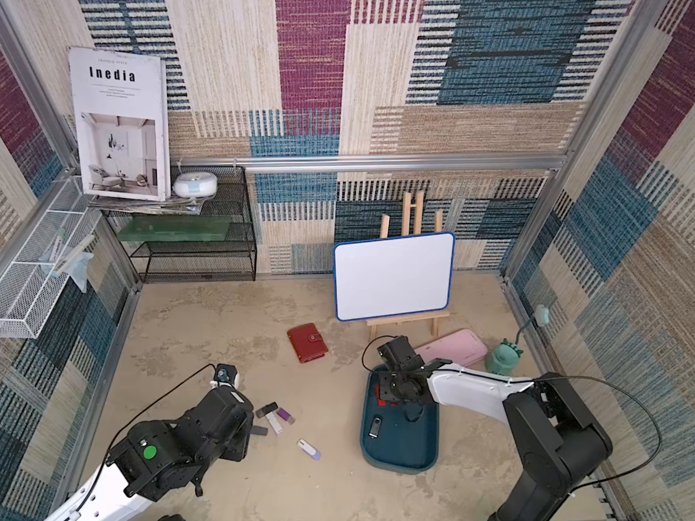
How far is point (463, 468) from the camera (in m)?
0.861
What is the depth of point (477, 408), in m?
0.603
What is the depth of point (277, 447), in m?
0.897
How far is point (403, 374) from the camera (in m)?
0.760
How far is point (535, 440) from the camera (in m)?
0.480
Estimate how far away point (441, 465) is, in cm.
86.6
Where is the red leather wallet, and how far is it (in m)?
(310, 346), 1.058 m
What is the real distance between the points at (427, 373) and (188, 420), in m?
0.406
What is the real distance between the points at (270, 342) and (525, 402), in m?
0.695
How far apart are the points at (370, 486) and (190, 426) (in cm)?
48.9
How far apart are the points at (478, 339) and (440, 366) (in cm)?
41.9
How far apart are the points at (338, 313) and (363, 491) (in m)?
0.419
